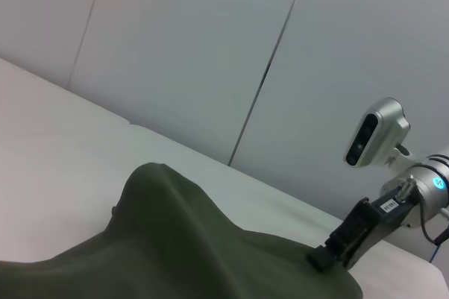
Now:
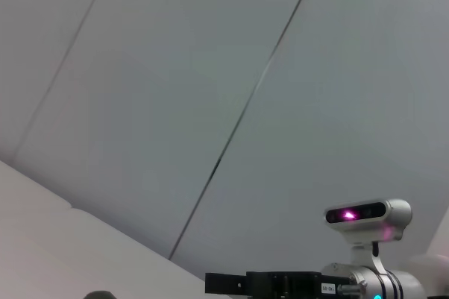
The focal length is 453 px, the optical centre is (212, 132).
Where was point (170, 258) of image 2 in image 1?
[229, 164]
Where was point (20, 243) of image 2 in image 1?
[87, 156]
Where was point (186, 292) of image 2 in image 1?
[247, 194]
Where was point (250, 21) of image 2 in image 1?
out of view
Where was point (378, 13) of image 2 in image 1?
out of view
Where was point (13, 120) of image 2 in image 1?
[64, 46]
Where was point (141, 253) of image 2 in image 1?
[200, 162]
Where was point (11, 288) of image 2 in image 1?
[85, 193]
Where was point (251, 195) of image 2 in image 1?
[305, 99]
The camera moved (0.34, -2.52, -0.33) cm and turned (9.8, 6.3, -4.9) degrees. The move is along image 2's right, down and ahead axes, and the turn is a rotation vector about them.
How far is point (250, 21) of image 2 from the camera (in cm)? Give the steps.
In image 1: out of view, so can't triangulate
Depth: about 87.6 cm
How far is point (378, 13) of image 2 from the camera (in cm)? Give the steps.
In image 1: out of view, so can't triangulate
Depth: about 82.8 cm
